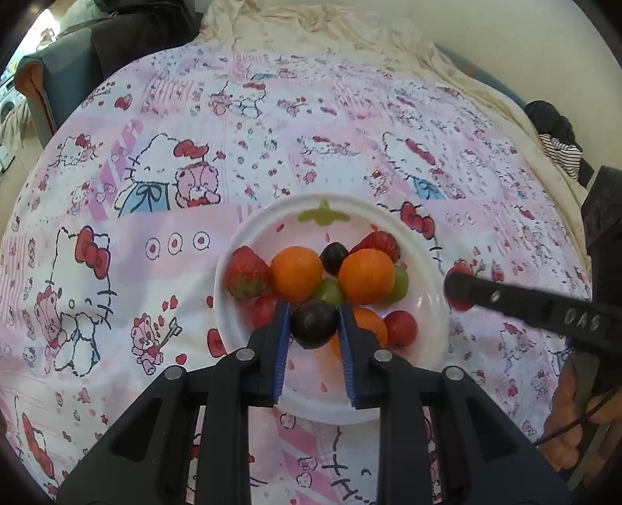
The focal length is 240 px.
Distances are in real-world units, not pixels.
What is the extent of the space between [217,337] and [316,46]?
0.95 m

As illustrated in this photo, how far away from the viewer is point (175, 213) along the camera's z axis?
0.18 m

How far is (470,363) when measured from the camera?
0.18 m

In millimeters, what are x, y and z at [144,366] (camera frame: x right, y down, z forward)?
(-119, 83, 124)

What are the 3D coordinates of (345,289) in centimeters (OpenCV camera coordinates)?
(2.5, 3.0, 17.5)

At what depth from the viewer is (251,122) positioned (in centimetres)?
28.4

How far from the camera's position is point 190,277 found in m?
0.17

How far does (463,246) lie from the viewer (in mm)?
248

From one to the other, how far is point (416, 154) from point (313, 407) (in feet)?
1.15

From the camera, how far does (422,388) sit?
0.204ft

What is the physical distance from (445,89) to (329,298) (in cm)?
96.3

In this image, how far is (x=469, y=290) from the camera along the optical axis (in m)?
0.12

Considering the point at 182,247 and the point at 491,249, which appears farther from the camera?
the point at 491,249

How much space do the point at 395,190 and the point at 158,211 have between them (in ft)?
0.80

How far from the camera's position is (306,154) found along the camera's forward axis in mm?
270

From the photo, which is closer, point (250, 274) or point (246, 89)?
point (250, 274)

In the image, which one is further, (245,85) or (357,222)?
(245,85)

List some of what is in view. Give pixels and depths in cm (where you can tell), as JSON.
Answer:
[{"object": "pink cloth", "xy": [155, 272], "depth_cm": 16.2}, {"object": "dark purple grape", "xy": [314, 324], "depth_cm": 11.0}, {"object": "cream cloth", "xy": [311, 27]}, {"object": "tomato", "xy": [461, 305], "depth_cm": 13.4}, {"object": "white plate", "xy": [427, 310], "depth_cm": 19.9}]
